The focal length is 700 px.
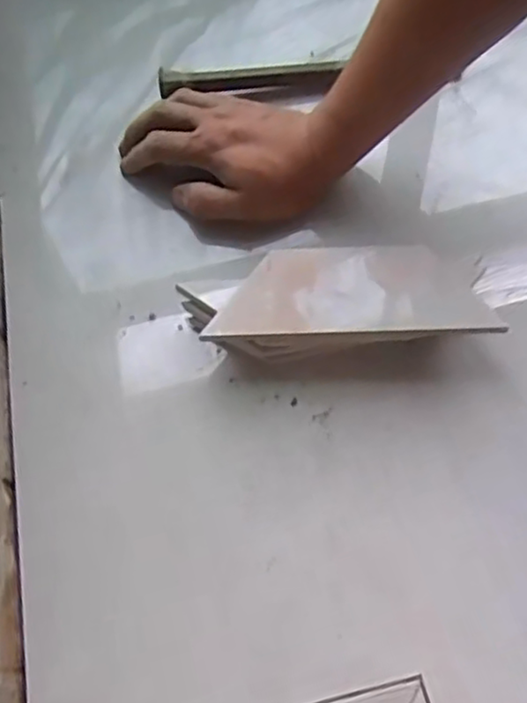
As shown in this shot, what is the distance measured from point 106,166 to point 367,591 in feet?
2.33

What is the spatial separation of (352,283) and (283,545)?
16.1 centimetres

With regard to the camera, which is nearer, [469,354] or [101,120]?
[469,354]

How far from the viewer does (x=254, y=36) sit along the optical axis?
0.95 m

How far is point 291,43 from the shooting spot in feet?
3.29

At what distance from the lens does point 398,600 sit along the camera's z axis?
0.41m

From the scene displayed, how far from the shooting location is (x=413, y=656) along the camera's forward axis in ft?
1.29

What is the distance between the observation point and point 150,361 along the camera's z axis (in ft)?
1.50

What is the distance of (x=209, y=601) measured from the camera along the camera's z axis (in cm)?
41.1

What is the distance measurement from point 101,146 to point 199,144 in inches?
18.78

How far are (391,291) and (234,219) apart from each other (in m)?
0.12

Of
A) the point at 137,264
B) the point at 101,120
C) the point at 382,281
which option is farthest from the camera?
the point at 137,264

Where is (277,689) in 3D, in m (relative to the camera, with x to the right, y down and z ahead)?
(0.007, 0.175, 0.390)

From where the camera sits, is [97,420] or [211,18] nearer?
[97,420]

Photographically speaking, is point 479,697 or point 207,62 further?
point 207,62

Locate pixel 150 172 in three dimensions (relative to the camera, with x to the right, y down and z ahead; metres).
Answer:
(-0.084, -0.134, 0.504)

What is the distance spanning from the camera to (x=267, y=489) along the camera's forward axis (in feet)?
1.42

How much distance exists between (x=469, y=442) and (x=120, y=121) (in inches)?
26.26

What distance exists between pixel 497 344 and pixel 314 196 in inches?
6.26

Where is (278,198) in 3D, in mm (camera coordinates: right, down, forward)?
(10, -106, 473)

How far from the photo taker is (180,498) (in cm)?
43.0

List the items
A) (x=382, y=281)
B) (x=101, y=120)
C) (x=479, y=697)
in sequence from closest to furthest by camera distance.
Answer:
(x=479, y=697) < (x=382, y=281) < (x=101, y=120)

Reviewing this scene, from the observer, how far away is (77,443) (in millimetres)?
433
